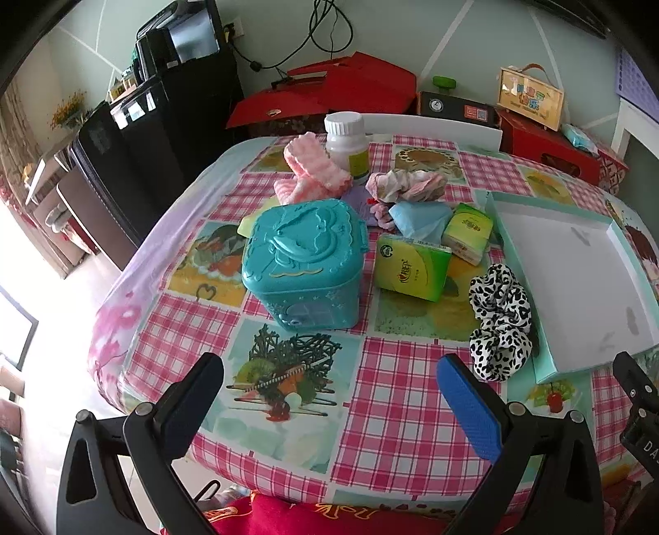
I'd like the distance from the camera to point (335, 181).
Approximately 0.267 metres.
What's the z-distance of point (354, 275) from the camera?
Approximately 0.153 metres.
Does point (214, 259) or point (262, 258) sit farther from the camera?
Point (214, 259).
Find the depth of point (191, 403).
Approximately 0.071 metres.
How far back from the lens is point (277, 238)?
Approximately 0.159 metres.
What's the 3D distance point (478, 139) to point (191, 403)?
Approximately 0.634 metres.
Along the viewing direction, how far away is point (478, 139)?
Approximately 0.423 metres.
